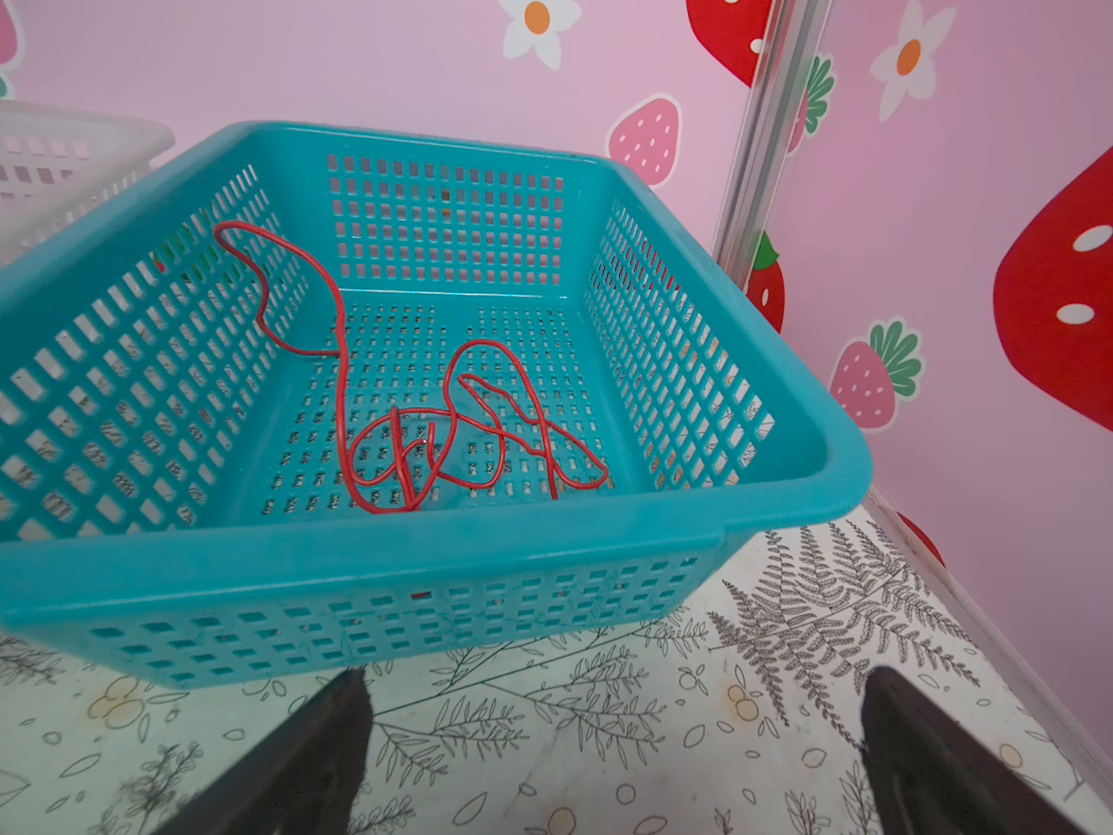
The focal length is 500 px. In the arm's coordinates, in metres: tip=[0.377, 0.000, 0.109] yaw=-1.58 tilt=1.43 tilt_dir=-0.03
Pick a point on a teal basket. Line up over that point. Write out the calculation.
Teal basket: at (70, 436)
Where the gripper would land: below the image
Gap right in the image: about -0.166 m
Gap up in the image: about 0.076 m
Image right, in the arm's axes = (cos(yaw), sin(yaw)) = (cos(-1.58), sin(-1.58)) = (-0.009, -1.000)
Image up, in the arm's axes = (-sin(yaw), cos(yaw)) = (1.000, -0.009)
Move = gap right * image right + gap up * image up = -0.166 * (-0.009, -1.000) + 0.076 * (1.000, -0.009) = (0.077, 0.165) m
Goal = tip + move = (0.377, 0.000) + (0.077, 0.165) = (0.454, 0.165) m
Distance to move = sqrt(0.077^2 + 0.165^2) = 0.182 m
Lined up to begin with (within 0.02 m)? 0.182 >= 0.02, so no
